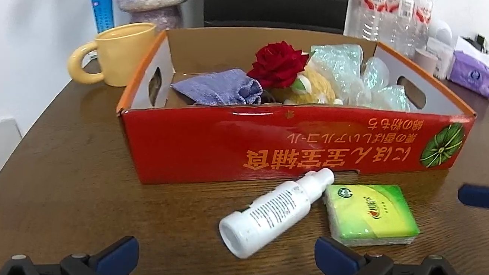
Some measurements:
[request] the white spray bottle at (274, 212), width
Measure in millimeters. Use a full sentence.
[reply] The real width of the white spray bottle at (274, 212) is roughly 27 millimeters.
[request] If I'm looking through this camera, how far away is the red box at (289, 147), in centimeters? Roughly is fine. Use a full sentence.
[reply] In this image, the depth of the red box at (289, 147) is roughly 20 centimeters.
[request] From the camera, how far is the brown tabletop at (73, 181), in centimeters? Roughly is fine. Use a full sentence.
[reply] The distance between the lens and the brown tabletop at (73, 181) is 23 centimeters.
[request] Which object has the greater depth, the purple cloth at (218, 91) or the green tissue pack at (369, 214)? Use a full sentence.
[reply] Seen from the camera, of the purple cloth at (218, 91) and the green tissue pack at (369, 214) the further one is the purple cloth.
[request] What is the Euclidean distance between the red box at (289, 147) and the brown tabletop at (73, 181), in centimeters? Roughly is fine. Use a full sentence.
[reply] The red box at (289, 147) and the brown tabletop at (73, 181) are 19 centimeters apart.
